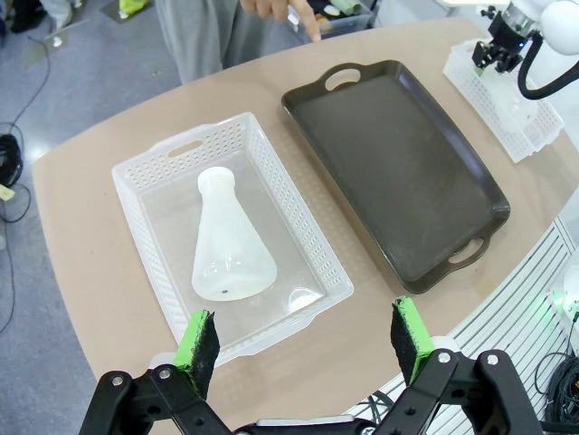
1. Wider than 6 inches? I mean the tray at (x=156, y=183). Reply YES or NO.
YES.
2. Depth of the tray at (x=156, y=183) from the viewer? Tell me briefly.
Roughly 18.3 inches.
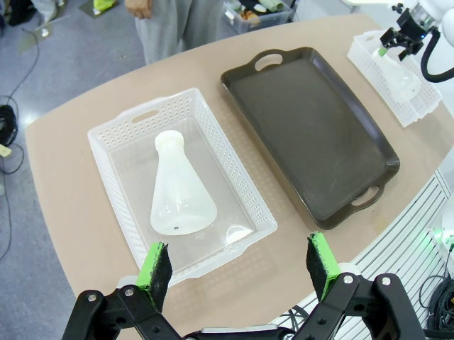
3. Depth of the basket at (x=408, y=111) from the viewer? Tell me briefly.
Roughly 21.2 inches.
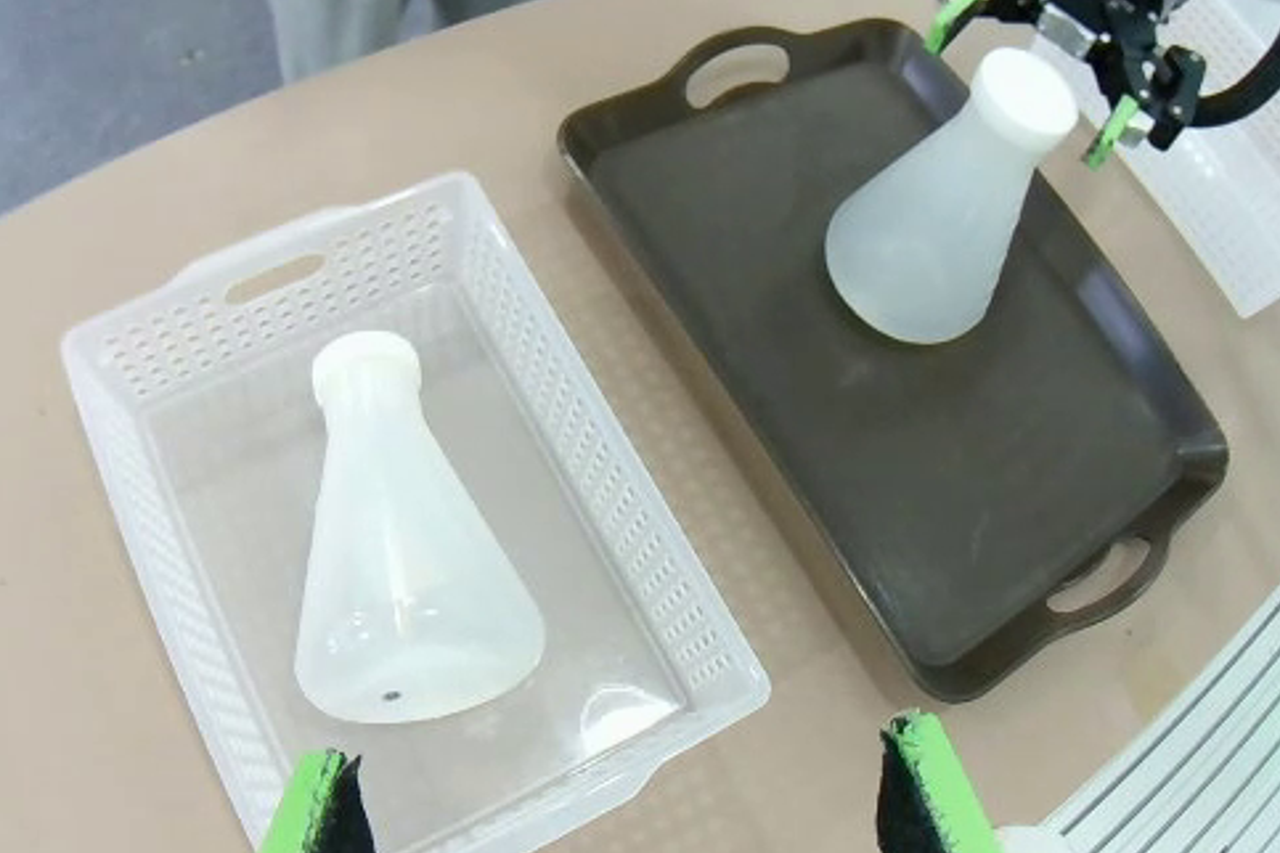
4. Depth of the tray at (x=200, y=414) from the viewer? Tell me briefly.
Roughly 18.4 inches.
